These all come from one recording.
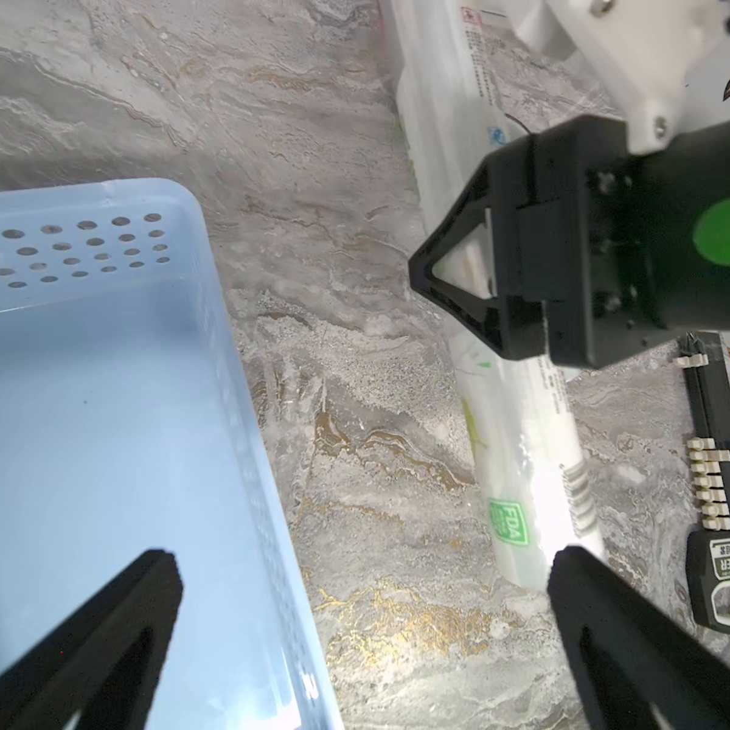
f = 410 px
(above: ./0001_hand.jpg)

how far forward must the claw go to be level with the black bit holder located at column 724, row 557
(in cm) 18.3 centimeters
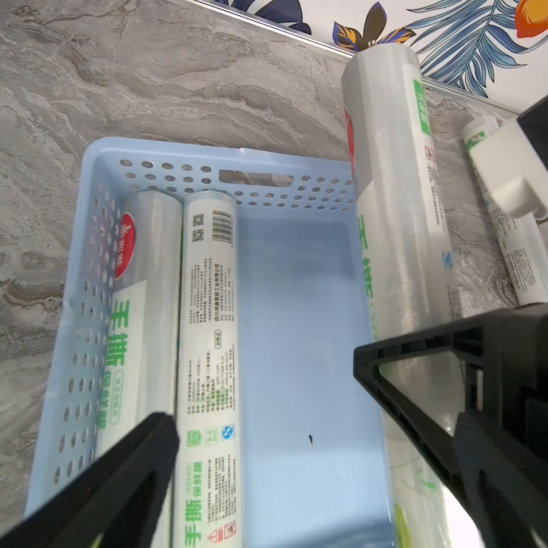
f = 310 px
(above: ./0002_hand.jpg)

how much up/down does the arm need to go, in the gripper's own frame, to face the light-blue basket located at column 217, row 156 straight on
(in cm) 4.5 centimeters up
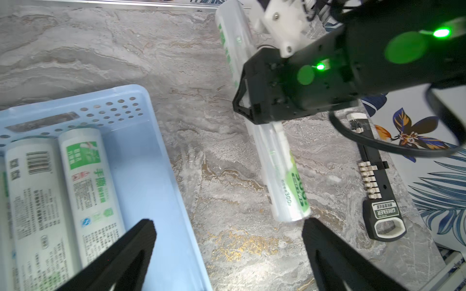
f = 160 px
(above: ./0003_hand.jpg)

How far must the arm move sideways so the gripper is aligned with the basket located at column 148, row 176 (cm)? 13.3 centimeters to the left
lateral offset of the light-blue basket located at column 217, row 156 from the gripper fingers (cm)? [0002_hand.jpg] 8.0 centimeters to the left
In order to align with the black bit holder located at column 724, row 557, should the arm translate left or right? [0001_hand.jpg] right
